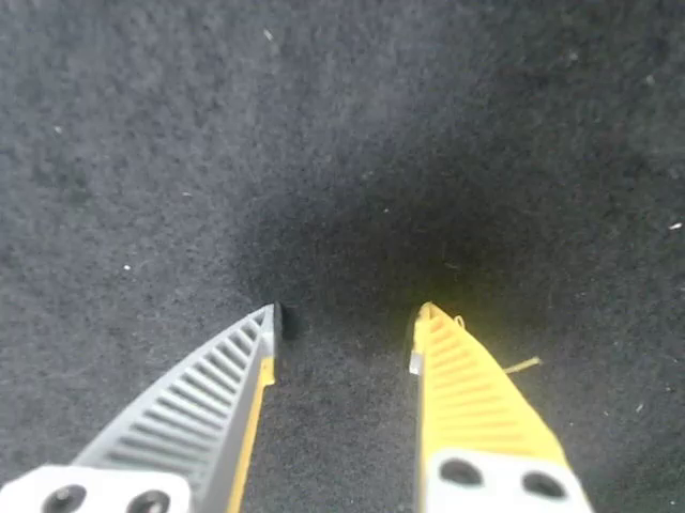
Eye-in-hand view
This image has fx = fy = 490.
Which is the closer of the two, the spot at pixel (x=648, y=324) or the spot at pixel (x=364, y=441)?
Should be the spot at pixel (x=648, y=324).
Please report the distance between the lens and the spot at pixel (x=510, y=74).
The camera is 0.118 metres from the spot at pixel (x=510, y=74).
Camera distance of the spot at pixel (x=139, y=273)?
The depth is 0.148 metres.
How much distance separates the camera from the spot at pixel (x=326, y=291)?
Its depth is about 0.149 metres.
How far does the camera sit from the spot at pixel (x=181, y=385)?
It's roughly 0.098 metres from the lens.
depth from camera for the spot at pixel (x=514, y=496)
Looks like 0.073 metres.
